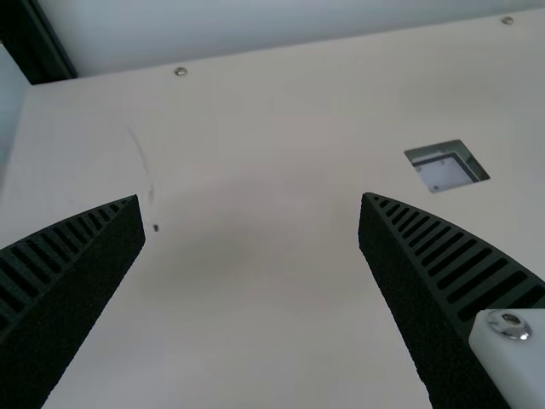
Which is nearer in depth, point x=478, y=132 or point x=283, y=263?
point x=283, y=263
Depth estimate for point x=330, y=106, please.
347 mm
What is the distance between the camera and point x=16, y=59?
348 mm
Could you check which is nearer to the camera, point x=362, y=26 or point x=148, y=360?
point x=148, y=360
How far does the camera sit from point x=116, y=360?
210 mm
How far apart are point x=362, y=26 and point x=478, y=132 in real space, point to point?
241 mm
